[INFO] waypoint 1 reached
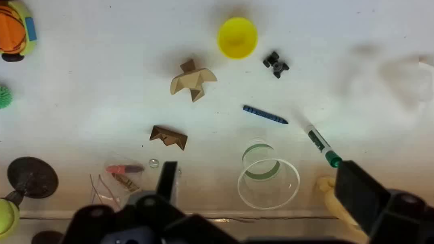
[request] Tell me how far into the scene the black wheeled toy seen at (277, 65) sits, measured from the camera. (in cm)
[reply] Around 48.0 centimeters
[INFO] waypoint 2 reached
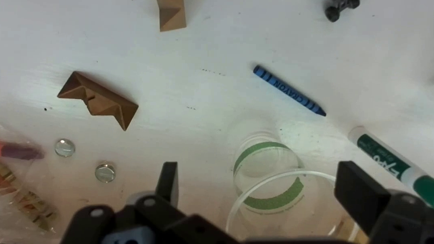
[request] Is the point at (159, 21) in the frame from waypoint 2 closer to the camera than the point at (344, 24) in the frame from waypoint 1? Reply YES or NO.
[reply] YES
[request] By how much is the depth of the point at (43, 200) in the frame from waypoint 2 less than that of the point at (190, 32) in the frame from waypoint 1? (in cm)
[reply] 16.3 centimeters
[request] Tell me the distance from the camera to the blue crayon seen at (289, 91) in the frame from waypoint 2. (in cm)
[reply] Around 27.3 centimeters
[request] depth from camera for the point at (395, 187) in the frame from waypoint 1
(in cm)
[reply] Around 59.8 centimeters
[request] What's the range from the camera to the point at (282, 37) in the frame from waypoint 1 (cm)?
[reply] Around 47.1 centimeters
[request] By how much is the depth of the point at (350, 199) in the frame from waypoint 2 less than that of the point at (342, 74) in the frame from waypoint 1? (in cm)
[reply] 35.1 centimeters
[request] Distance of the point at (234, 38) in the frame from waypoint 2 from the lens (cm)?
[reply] Around 25.8 centimeters
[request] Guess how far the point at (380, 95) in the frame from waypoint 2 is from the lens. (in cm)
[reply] Around 29.0 centimeters
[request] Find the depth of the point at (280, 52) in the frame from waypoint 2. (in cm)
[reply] Around 26.6 centimeters
